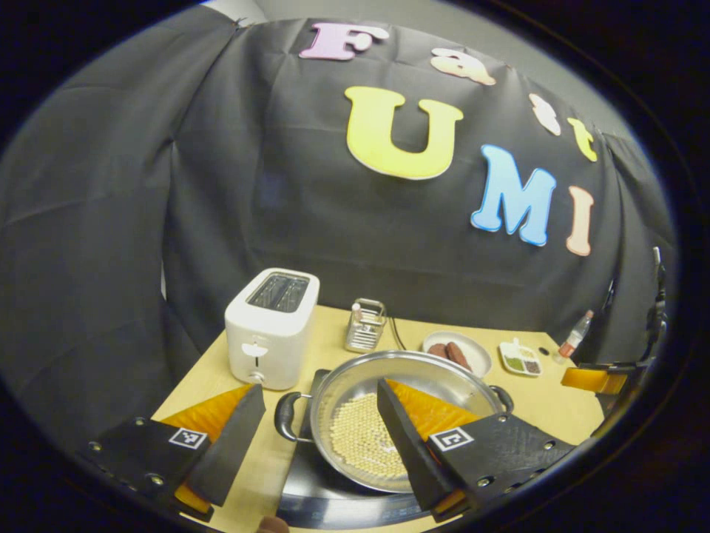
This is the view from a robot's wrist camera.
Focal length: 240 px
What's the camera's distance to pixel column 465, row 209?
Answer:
18.2 inches.
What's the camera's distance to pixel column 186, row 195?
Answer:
17.3 inches.
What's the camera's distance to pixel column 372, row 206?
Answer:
19.0 inches.
